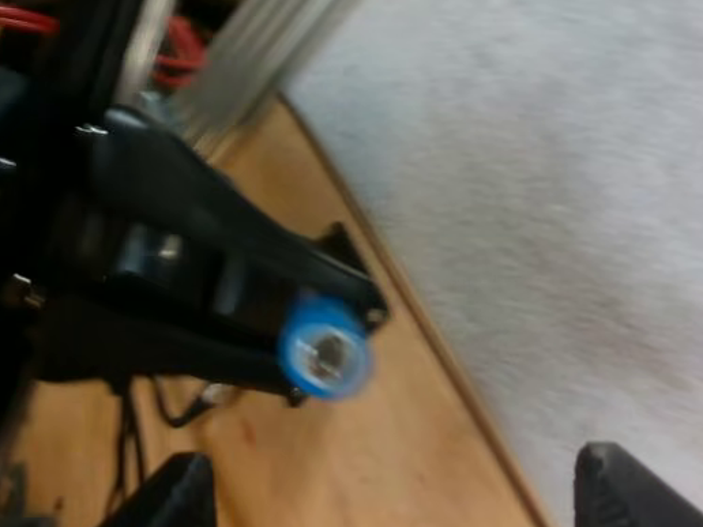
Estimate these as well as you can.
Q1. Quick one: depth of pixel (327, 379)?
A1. Around 20.7 cm.

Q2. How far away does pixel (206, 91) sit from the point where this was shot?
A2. Around 62.6 cm.

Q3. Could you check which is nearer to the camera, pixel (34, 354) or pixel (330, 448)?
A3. Pixel (34, 354).

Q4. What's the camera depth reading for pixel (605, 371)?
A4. Around 37.4 cm.

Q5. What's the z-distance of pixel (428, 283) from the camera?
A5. Around 45.6 cm.

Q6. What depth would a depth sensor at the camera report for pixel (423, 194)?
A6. Around 47.6 cm.

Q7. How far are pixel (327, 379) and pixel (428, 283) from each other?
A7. Around 25.4 cm.

